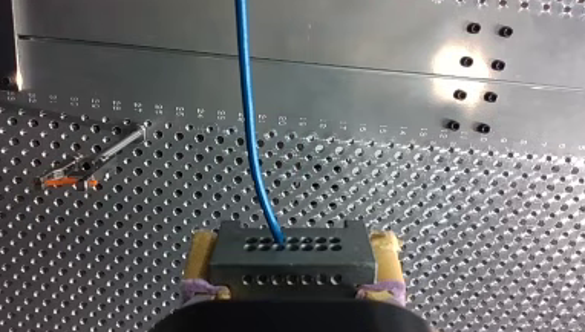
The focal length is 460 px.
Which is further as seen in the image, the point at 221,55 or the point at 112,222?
the point at 112,222

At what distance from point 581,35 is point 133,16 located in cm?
41.3

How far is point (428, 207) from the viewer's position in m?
0.482

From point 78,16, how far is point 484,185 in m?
0.425

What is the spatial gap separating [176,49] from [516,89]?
0.325 metres

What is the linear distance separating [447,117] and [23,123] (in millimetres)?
413

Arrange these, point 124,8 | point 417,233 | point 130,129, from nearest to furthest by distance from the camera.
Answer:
point 124,8 → point 130,129 → point 417,233

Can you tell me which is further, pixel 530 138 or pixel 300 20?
pixel 530 138

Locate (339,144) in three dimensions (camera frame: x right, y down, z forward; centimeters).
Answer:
(4.7, -2.1, 46.1)

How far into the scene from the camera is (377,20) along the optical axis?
0.429 metres

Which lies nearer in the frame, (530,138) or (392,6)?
(392,6)

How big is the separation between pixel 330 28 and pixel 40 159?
12.24 inches

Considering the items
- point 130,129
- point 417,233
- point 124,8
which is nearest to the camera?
point 124,8

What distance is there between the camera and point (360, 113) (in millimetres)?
453

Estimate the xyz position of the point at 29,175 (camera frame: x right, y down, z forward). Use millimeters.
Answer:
(-264, 9, 463)

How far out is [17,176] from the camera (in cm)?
46.5

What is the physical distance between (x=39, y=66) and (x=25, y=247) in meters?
0.191

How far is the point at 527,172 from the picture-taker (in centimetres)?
47.3

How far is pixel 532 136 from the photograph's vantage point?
1.519 feet

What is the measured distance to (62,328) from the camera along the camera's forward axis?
0.514m

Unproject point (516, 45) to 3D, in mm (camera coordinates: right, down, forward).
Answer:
(209, -113, 438)

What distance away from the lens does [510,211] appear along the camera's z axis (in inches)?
19.11

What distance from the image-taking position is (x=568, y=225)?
0.491 m
